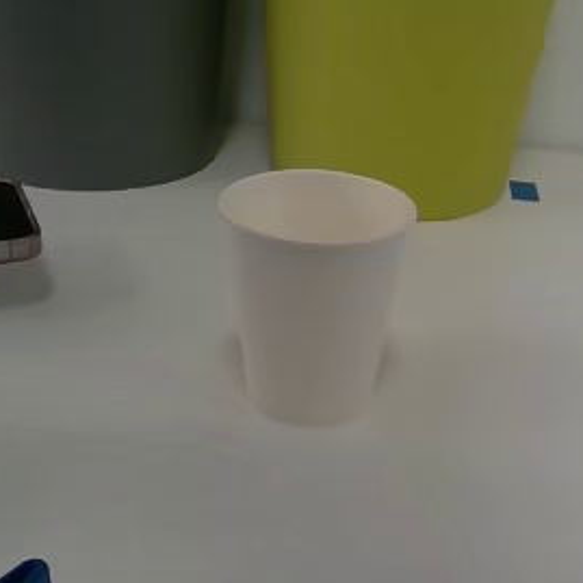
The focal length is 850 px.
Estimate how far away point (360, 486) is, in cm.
30.5
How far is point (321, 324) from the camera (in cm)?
30.0
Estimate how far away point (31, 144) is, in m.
0.514
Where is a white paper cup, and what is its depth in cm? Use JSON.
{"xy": [315, 276], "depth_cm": 28.6}
